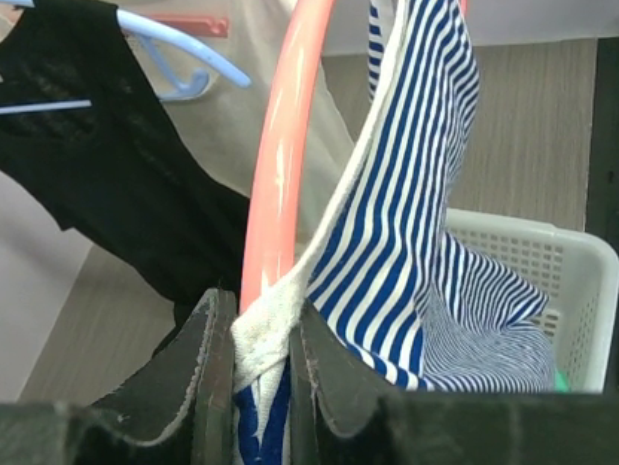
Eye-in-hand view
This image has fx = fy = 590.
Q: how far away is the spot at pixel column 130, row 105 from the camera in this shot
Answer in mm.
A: Approximately 403 mm.
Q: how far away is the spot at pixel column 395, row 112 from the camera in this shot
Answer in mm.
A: Approximately 205 mm.
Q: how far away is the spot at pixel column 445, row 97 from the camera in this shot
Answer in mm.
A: Approximately 278 mm.
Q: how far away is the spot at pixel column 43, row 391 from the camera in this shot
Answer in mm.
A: Approximately 802 mm.
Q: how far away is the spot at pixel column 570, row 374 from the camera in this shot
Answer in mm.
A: Approximately 545 mm.
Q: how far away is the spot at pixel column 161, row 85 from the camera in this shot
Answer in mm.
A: Approximately 404 mm.
